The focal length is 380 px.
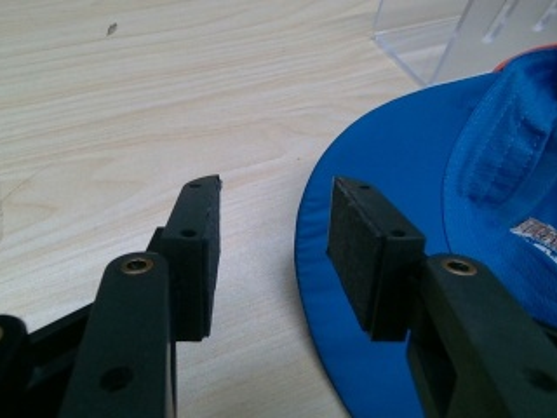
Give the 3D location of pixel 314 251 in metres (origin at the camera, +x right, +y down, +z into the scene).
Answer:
(0.012, 0.015, 0.134)

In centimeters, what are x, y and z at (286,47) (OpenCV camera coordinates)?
(0.5, -10.8, 25.3)

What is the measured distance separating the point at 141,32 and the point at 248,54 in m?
0.08

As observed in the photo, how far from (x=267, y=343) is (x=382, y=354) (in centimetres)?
4.1

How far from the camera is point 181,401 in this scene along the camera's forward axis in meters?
0.12

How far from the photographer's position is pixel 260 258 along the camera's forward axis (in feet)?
0.52

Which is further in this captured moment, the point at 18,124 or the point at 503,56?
the point at 503,56

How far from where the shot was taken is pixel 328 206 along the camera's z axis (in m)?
0.14

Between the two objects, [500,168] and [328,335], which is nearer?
[328,335]

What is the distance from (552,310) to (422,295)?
0.318 feet

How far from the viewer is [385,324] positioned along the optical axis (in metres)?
0.08

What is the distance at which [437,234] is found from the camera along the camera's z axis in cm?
16.3

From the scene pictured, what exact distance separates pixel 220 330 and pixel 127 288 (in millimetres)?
82

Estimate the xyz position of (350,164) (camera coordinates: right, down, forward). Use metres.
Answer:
(0.026, -0.016, 0.142)

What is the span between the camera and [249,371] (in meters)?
0.13

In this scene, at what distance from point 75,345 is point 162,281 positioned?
0.02 m

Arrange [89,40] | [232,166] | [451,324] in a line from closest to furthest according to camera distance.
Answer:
[451,324] < [232,166] < [89,40]

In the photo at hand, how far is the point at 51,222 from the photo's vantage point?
0.16 meters

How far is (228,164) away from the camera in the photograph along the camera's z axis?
0.618ft

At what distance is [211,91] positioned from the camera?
22.0 centimetres

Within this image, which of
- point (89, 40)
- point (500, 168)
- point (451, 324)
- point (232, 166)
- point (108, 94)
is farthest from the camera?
point (89, 40)

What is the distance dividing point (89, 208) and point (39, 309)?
0.159 ft

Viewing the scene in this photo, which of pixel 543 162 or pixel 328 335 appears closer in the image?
pixel 328 335
